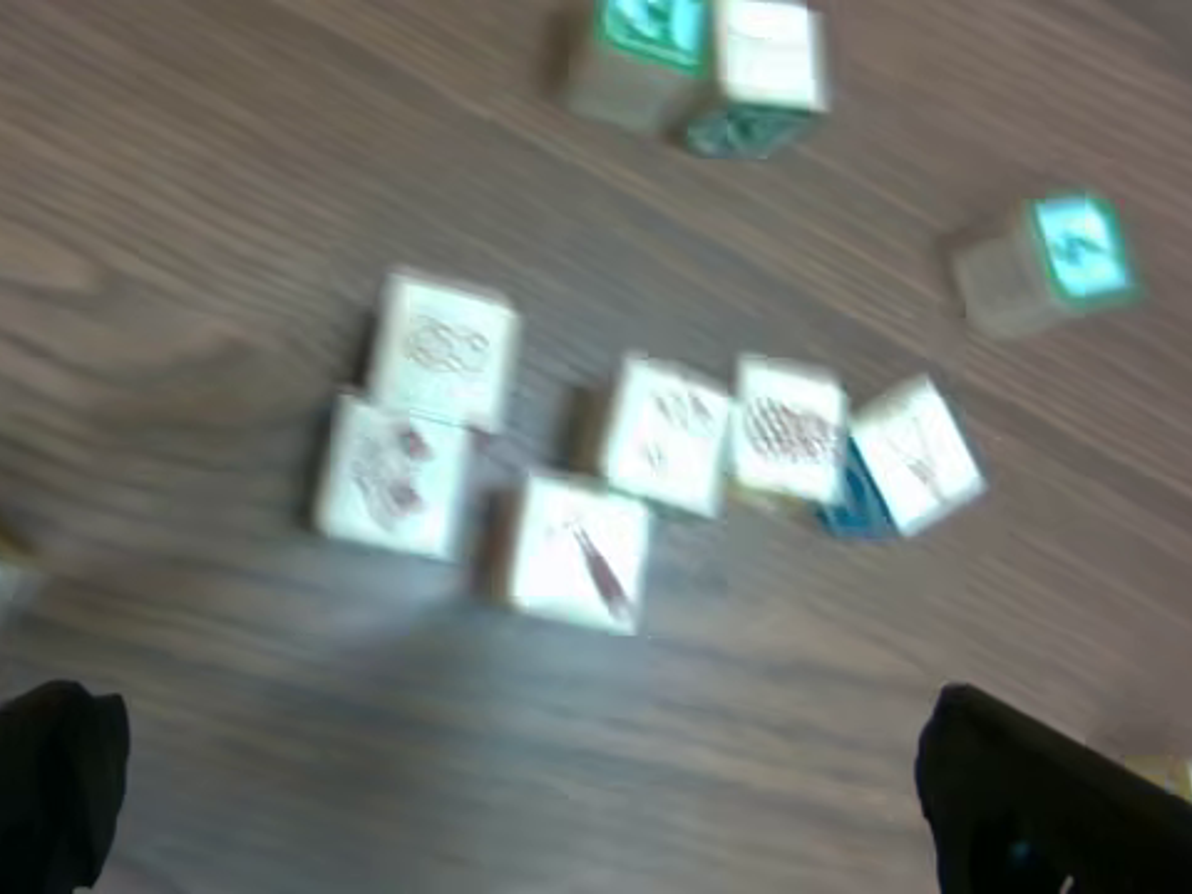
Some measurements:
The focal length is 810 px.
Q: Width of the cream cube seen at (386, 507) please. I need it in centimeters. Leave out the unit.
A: 3.1
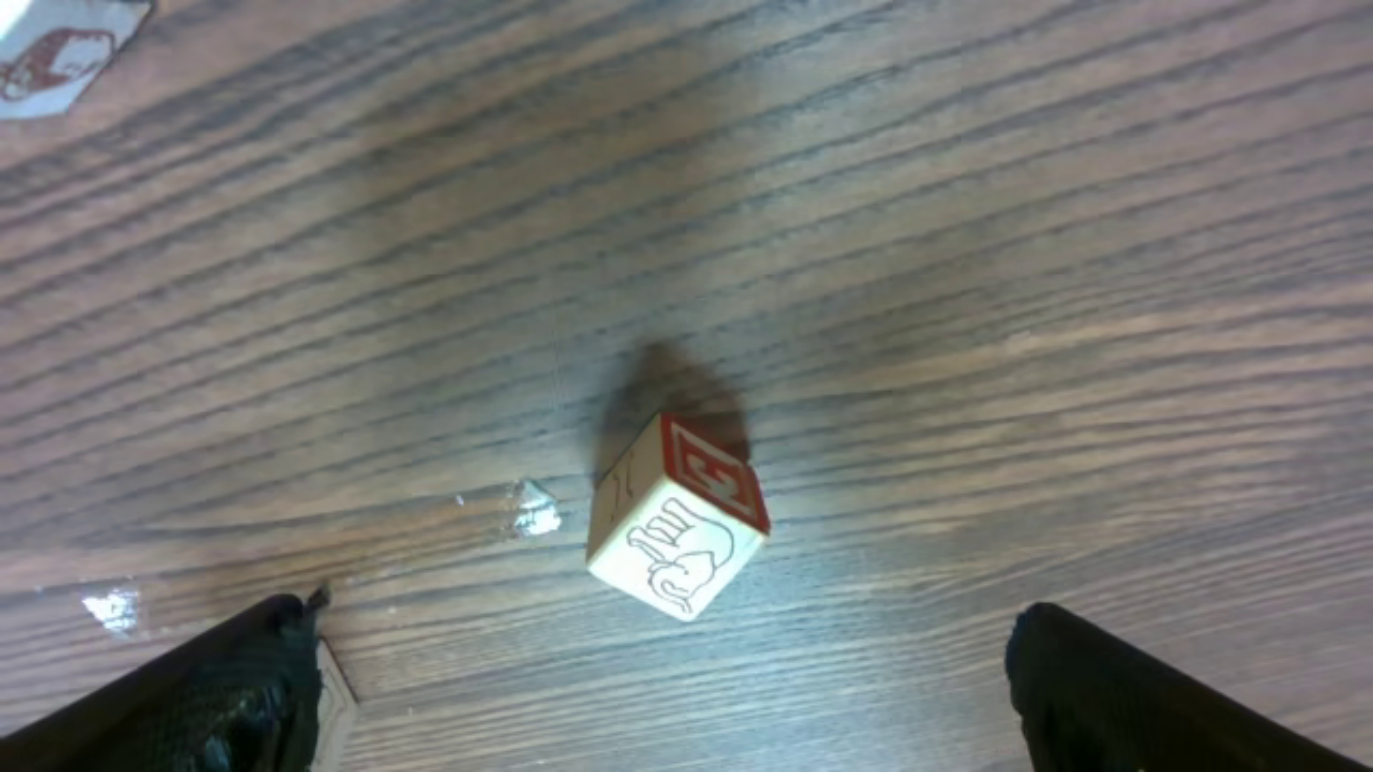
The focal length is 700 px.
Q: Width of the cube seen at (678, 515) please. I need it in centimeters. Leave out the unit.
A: 3.9
